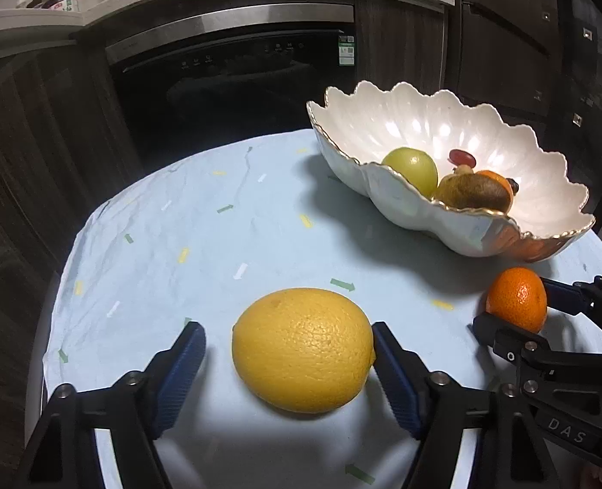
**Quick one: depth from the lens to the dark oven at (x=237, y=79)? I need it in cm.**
51.7 cm

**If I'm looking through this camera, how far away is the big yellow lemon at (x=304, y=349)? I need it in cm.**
8.2 cm

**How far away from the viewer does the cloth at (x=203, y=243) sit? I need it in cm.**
18.8 cm

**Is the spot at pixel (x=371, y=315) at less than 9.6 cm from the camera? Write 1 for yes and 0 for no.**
0

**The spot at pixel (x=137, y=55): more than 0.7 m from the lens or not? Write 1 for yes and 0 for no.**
0

